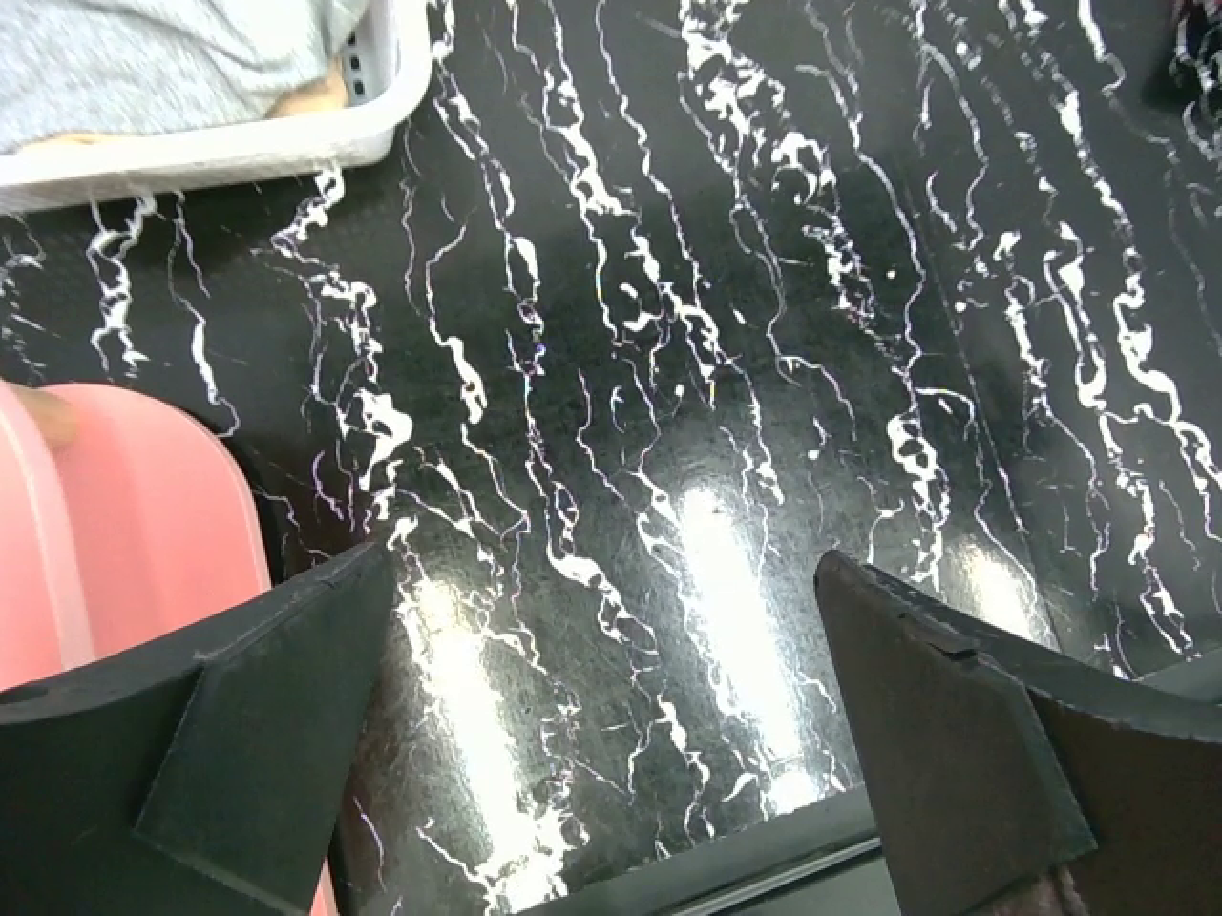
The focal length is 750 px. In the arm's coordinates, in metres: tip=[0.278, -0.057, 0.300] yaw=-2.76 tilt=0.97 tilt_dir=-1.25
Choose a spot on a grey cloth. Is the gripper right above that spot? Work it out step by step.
Grey cloth: at (90, 65)
Where the gripper would land: (567, 549)
Error right in the image ~ -0.253 m
Error up in the image ~ 0.249 m
Image right, in the arm's axes = (cos(yaw), sin(yaw)) = (cos(-2.76), sin(-2.76)) = (-0.928, -0.372)
Image up, in the arm's axes = (-sin(yaw), cos(yaw)) = (0.372, -0.928)
Move = error right * image right + error up * image up = -0.253 * (-0.928, -0.372) + 0.249 * (0.372, -0.928) = (0.327, -0.137) m
Target = tip + move = (0.278, -0.057) + (0.327, -0.137) = (0.605, -0.194) m
Distance to move = sqrt(0.327**2 + (-0.137)**2) = 0.355 m
Lined up (within 0.02 m)? 0.355 >= 0.02, so no
